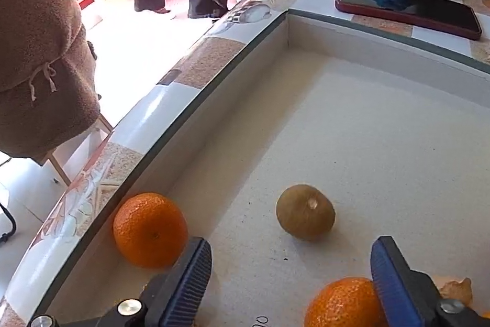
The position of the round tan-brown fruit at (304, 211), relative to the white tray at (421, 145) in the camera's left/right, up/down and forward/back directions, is 3 inches left, 1 inch down and 2 inches back.
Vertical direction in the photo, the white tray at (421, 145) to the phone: up.
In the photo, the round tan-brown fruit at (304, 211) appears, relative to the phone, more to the left.
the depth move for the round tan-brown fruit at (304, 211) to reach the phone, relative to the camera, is farther
